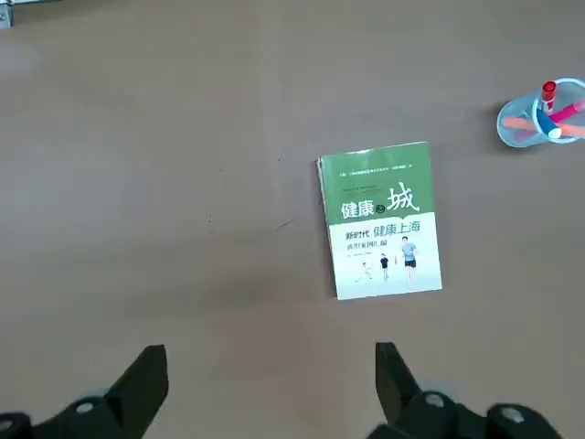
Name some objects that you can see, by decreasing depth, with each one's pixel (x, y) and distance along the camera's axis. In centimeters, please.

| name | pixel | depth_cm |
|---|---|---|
| green and white book | [378, 203] | 57.3 |
| orange marker | [520, 123] | 55.0 |
| blue plastic cup | [569, 91] | 52.1 |
| blue marker | [547, 125] | 51.8 |
| red marker | [548, 90] | 49.4 |

